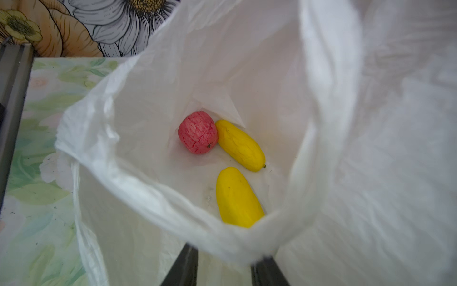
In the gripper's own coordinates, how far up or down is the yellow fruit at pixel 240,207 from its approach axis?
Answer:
6.6 cm down
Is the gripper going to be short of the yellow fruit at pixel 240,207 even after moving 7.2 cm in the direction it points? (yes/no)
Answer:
yes
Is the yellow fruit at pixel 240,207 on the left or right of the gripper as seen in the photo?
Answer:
right
